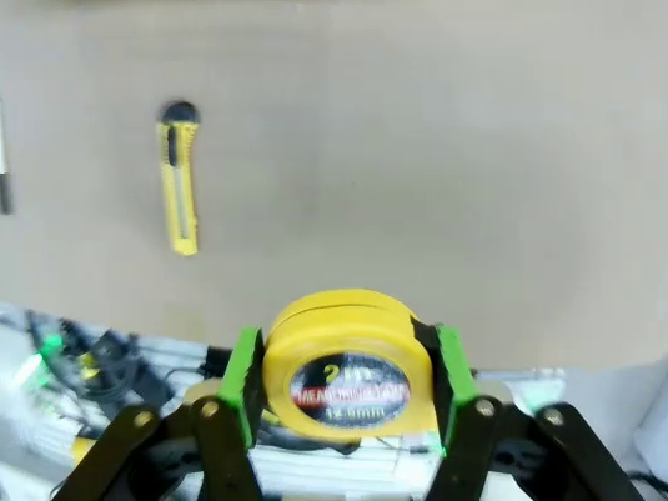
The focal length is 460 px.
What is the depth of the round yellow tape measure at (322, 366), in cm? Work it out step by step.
Real size: about 4.7 cm
Edges: (264, 371), (428, 358)
Apparent size = sqrt((428 - 264)^2 + (371 - 358)^2) = 165 px
Depth = focal length * real size / apparent size = 460 * 4.7 / 165 = 13.1 cm
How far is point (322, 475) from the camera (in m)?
0.696
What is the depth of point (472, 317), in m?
0.438
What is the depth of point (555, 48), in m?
0.359
